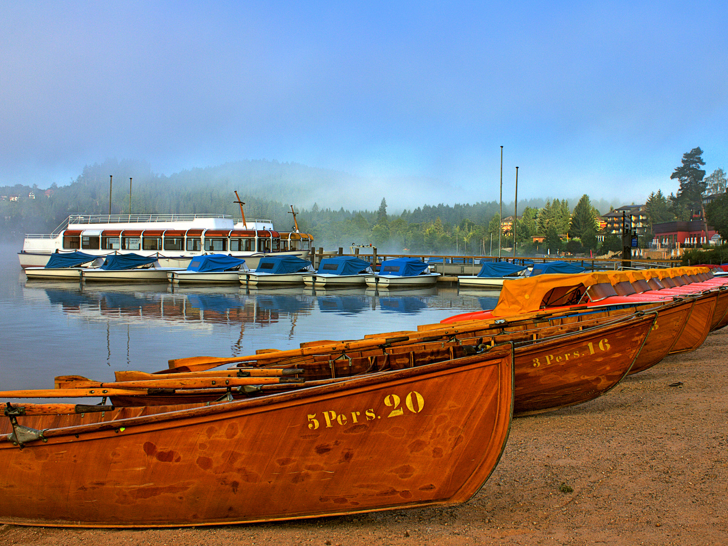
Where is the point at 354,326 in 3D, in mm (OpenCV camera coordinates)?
(-410, 2233, 23115)

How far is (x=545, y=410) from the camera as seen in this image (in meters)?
7.96

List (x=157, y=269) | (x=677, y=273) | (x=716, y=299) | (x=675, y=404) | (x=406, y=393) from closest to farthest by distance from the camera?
(x=406, y=393), (x=675, y=404), (x=716, y=299), (x=677, y=273), (x=157, y=269)

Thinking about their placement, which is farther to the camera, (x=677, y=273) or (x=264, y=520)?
(x=677, y=273)

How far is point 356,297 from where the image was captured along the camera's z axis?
36133 millimetres

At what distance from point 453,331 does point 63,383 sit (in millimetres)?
5509

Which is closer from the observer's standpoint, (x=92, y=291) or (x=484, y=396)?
(x=484, y=396)

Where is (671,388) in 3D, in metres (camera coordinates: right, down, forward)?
(5.09, 1.90, 9.09)

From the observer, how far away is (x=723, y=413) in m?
7.27

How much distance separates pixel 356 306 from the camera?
30.9 m

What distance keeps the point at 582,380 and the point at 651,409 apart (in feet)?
4.14

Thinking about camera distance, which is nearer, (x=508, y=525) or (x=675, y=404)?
(x=508, y=525)

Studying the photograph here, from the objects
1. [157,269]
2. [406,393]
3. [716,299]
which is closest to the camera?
[406,393]

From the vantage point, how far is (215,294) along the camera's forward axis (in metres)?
37.0

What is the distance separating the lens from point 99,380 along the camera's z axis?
12781mm

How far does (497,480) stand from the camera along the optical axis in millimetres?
5567

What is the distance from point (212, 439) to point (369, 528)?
5.02 feet

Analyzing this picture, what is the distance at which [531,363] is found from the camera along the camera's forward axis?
7.27 m

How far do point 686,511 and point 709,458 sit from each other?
142 centimetres

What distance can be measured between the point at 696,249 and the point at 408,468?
207 feet

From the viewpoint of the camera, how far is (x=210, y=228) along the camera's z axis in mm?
51920

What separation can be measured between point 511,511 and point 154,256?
49031 millimetres

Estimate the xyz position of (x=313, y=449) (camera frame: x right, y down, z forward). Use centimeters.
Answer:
(-41, 141, 443)
